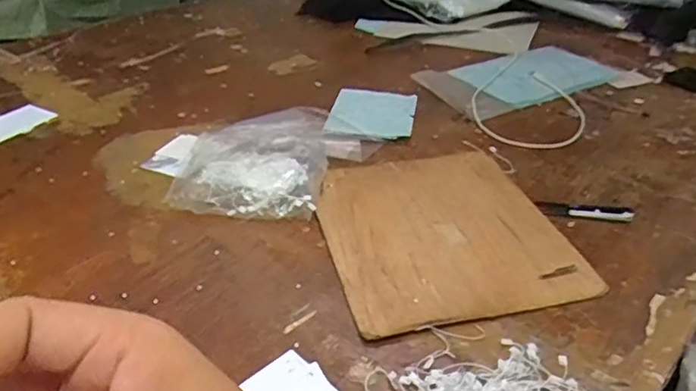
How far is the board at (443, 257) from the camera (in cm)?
66.2
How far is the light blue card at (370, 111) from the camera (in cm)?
89.7
